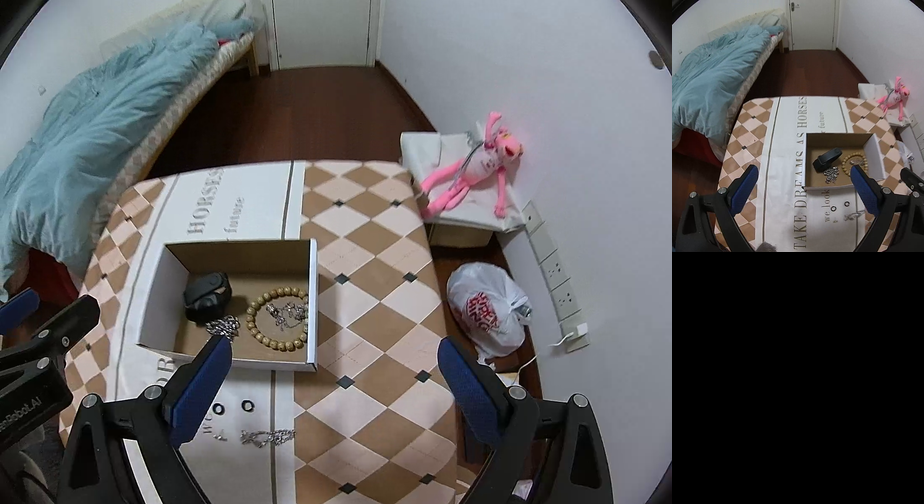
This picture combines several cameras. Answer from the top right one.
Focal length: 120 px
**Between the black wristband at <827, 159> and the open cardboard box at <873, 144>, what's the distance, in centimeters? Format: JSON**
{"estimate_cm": 12.6}

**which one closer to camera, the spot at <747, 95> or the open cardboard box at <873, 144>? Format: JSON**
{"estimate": "open cardboard box at <873, 144>"}

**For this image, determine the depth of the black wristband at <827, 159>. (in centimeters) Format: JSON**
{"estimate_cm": 24.6}

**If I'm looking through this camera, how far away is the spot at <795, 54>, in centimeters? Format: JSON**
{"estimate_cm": 186.9}

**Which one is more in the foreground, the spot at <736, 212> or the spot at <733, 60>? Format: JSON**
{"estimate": "spot at <736, 212>"}

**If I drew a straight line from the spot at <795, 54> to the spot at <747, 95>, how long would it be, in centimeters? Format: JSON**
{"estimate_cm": 127.2}

